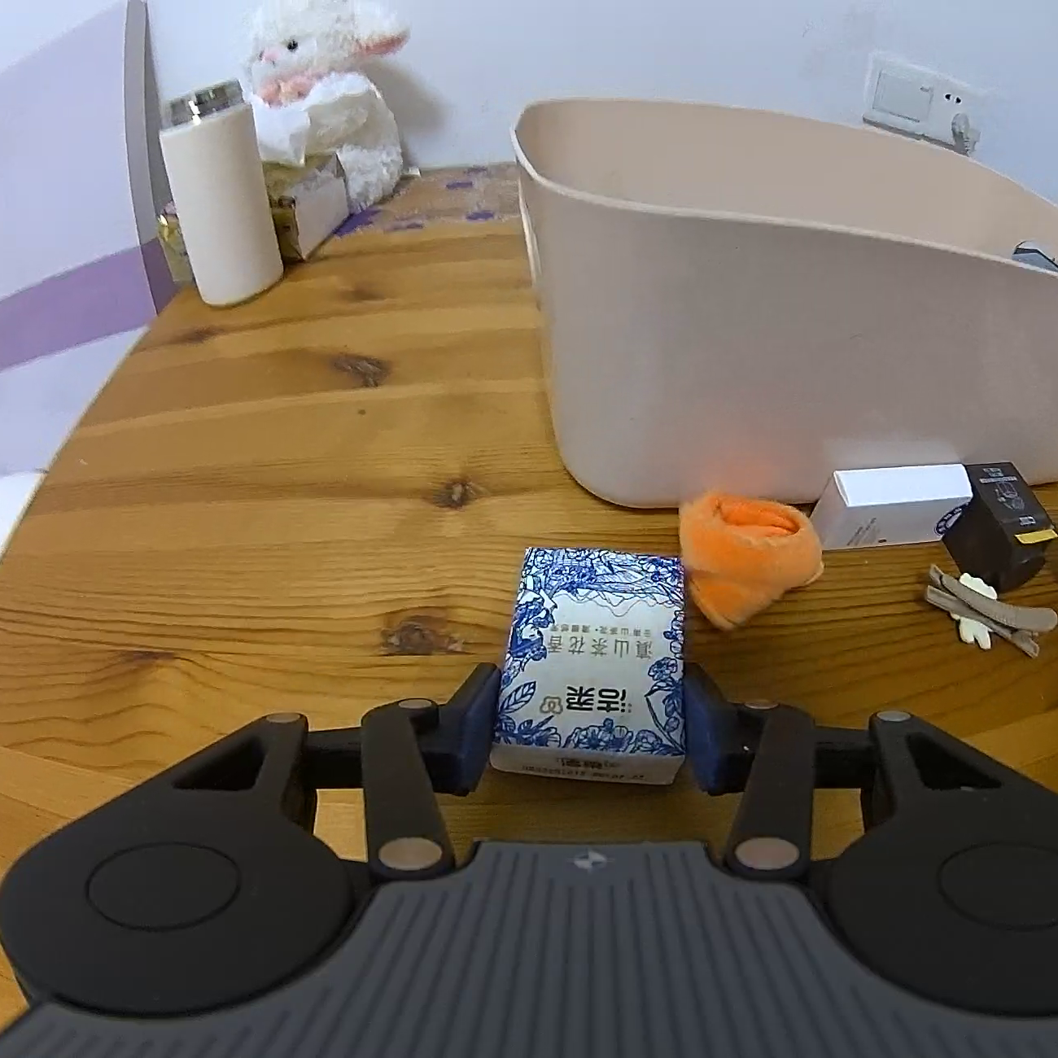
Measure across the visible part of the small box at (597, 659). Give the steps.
Real size ≈ 6.2 cm
Endpoints: (584, 779), (610, 551)
Apparent size = √((610 - 584)² + (779 - 551)²) = 229 px
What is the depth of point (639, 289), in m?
0.148
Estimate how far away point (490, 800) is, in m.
0.156
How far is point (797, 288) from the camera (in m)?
0.144
